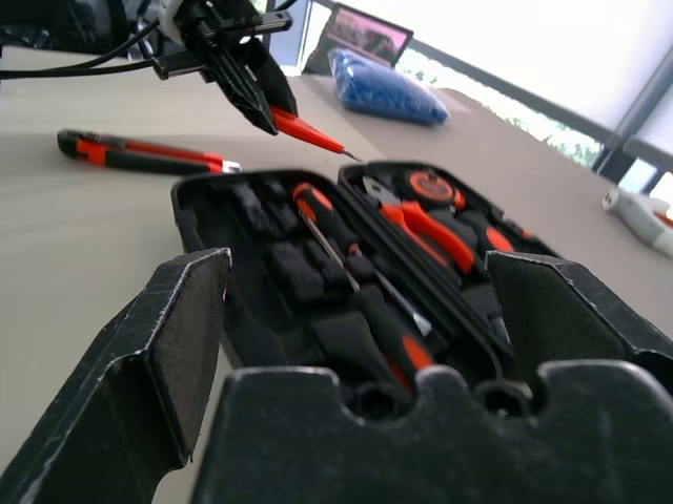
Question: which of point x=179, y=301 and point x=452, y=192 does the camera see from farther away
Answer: Point x=452, y=192

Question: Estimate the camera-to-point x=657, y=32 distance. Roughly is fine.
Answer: 72 cm

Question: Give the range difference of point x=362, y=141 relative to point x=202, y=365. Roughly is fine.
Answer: 46 cm

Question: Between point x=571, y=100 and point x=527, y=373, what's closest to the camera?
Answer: Point x=527, y=373

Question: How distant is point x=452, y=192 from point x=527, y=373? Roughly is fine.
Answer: 34 cm

